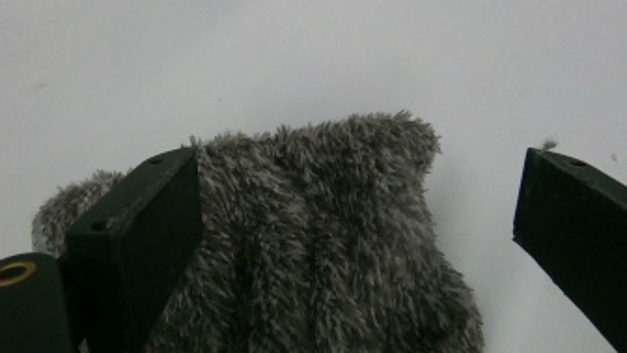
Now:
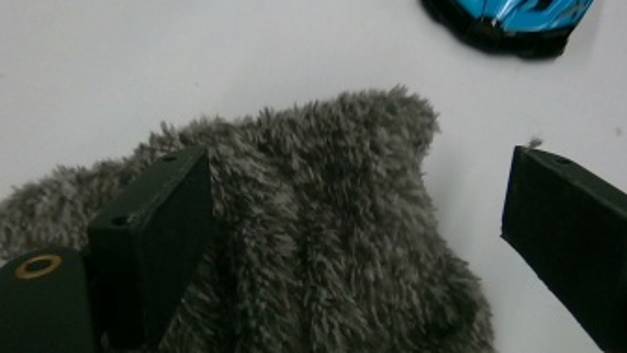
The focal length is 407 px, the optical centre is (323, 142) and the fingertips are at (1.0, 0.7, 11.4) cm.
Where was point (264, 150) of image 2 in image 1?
[279, 164]
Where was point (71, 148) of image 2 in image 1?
[107, 155]
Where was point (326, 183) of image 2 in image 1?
[334, 195]
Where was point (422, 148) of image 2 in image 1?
[424, 167]
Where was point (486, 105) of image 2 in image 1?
[488, 128]
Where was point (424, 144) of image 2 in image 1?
[425, 164]
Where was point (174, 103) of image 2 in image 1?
[198, 116]
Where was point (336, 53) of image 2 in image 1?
[350, 75]
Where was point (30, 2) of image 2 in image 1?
[71, 19]
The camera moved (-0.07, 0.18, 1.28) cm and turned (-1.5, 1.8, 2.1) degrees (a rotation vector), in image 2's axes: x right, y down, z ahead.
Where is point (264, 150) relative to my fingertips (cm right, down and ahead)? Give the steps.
Match in image 1: (279, 164)
Lens distortion: small
With the camera's turn undone = (279, 164) rotated by (1.5, -1.8, -2.1) degrees = (267, 155)
Parallax in y = 155 − 150 = 5 px, too small to triangulate
Estimated depth ≈ 12.0 cm
Right of the camera = (x − centre x) × depth / focal length = (264 − 323) × 12.0 / 407 = -1.7 cm
Down from the camera = (y − centre y) × depth / focal length = (150 − 142) × 12.0 / 407 = 0.2 cm
From the fingertips = (right, down, depth) − fingertips = (-1.7, 0.2, 12.0) − (1.0, 0.7, 11.4) = (-2.7, -0.5, 0.6) cm
Between the fingers? maybe
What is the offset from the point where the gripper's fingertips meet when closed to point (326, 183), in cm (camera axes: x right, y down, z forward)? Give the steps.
Match in image 1: (334, 195)
Lens distortion: small
With the camera's turn undone = (334, 195) rotated by (1.5, -1.8, -2.1) degrees = (323, 184)
Parallax in x = 323 − 326 = -3 px, too small to triangulate
Estimated depth ≈ 11.0 cm
Right of the camera = (x − centre x) × depth / focal length = (326 − 323) × 11.0 / 407 = 0.1 cm
Down from the camera = (y − centre y) × depth / focal length = (183 − 142) × 11.0 / 407 = 1.1 cm
From the fingertips = (right, down, depth) − fingertips = (0.1, 1.1, 11.0) − (1.0, 0.7, 11.4) = (-0.9, 0.4, -0.4) cm
Between the fingers? yes
